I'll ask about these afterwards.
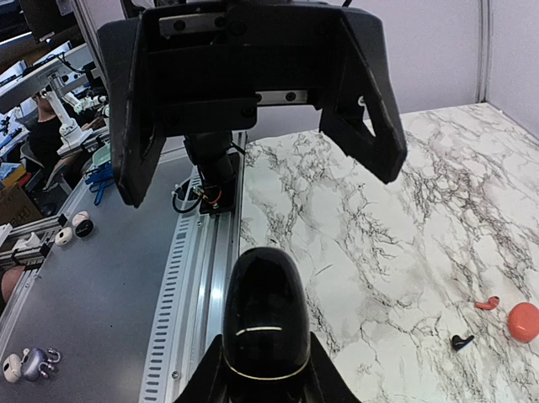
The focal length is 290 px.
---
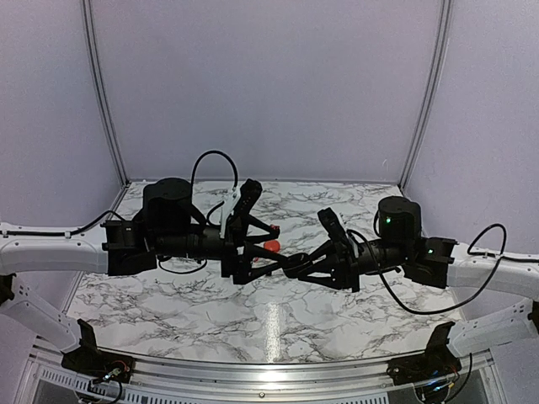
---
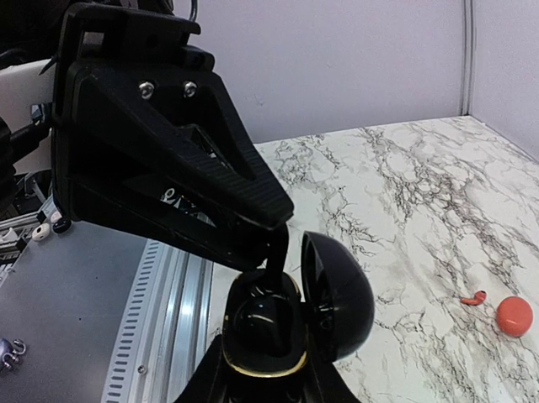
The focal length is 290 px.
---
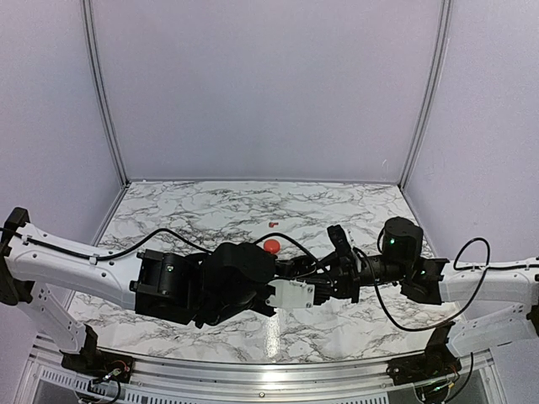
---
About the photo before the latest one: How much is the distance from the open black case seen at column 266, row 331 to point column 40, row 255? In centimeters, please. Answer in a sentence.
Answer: The distance separating the open black case seen at column 266, row 331 and point column 40, row 255 is roughly 64.1 centimeters.
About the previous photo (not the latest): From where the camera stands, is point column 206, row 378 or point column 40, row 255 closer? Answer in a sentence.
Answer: Between point column 40, row 255 and point column 206, row 378, the nearer to the camera turns out to be point column 206, row 378.
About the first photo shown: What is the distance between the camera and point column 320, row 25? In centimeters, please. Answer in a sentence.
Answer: Relative to the camera, point column 320, row 25 sits at a depth of 11.6 centimeters.
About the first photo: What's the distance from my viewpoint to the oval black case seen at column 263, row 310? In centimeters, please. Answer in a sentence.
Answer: Looking through the camera, the oval black case seen at column 263, row 310 is about 7.0 centimeters away.
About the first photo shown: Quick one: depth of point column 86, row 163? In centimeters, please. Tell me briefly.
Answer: Point column 86, row 163 sits 121.0 centimeters from the camera.
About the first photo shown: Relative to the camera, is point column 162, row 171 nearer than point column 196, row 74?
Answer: Nope
